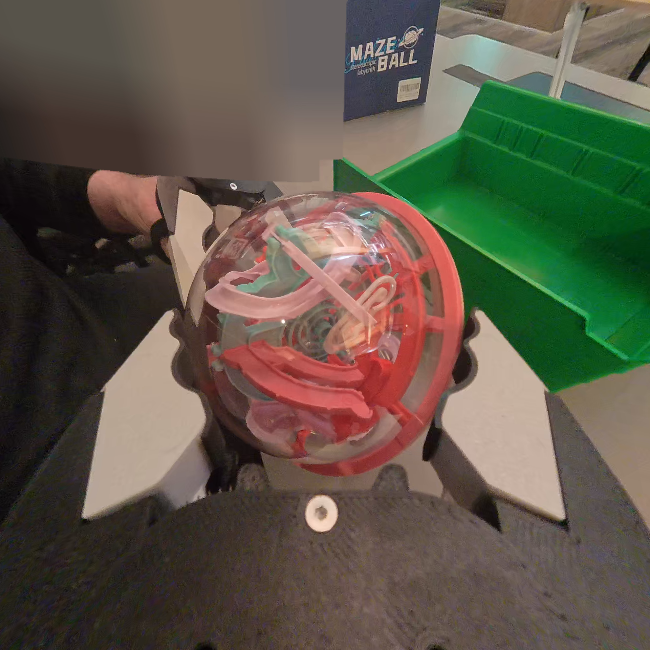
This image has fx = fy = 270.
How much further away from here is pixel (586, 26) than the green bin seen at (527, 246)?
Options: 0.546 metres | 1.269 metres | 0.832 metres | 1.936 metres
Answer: 1.936 metres
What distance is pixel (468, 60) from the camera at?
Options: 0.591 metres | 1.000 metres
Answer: 0.591 metres
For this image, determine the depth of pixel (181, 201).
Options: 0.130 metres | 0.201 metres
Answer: 0.201 metres
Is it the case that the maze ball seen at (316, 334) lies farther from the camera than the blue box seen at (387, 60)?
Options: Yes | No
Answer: No
